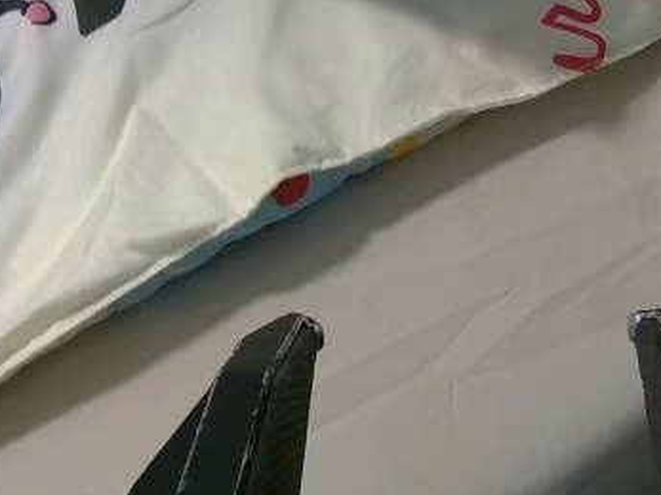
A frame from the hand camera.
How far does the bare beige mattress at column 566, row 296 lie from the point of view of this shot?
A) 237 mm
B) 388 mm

A

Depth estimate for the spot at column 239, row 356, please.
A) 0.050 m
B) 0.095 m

B

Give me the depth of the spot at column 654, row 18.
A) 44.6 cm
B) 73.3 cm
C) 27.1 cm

C

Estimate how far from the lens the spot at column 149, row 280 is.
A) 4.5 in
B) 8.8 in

B

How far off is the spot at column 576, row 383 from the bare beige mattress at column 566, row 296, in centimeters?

2.8 cm

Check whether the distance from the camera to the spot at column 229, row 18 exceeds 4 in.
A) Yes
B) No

A

